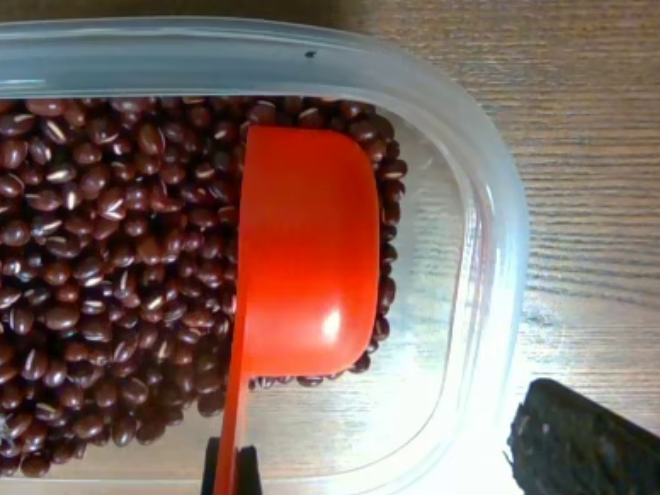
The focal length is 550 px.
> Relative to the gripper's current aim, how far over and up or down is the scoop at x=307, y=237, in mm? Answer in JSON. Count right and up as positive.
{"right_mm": 10, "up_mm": 17}
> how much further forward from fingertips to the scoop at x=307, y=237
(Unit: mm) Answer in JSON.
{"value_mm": 27}
